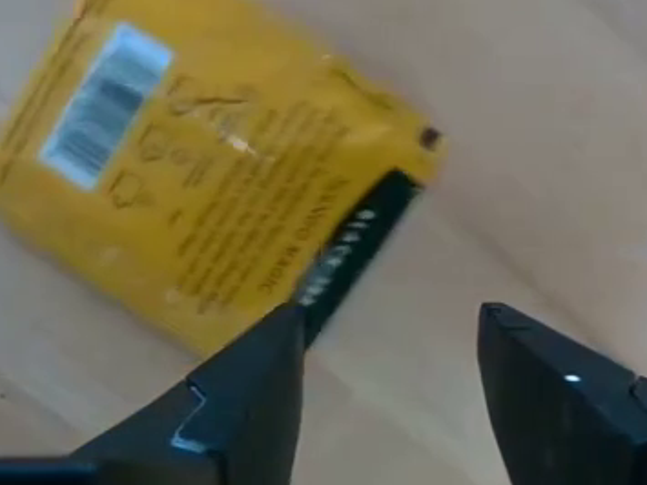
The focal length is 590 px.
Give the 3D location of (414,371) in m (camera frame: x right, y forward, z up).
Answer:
(0.019, 0.125, -0.027)

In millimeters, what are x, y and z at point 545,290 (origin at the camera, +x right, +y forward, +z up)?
(46, 121, -10)

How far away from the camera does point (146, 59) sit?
4.34 inches

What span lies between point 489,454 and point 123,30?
0.114 metres

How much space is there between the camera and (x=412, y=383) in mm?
125

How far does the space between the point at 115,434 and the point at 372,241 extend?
67mm

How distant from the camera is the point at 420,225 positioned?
0.391 feet

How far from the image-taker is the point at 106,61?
111 millimetres

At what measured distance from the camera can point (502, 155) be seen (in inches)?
4.57

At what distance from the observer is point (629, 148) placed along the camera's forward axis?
0.115 metres

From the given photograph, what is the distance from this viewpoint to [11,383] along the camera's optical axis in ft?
0.422

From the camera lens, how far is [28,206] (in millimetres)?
117

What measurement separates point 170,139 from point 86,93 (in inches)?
0.70

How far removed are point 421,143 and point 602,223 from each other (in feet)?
0.134

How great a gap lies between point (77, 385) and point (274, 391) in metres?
0.069

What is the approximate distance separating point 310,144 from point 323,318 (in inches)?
1.39

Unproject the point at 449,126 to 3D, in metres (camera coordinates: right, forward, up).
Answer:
(0.025, 0.115, 0.023)

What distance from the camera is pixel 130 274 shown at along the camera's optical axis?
11.8cm
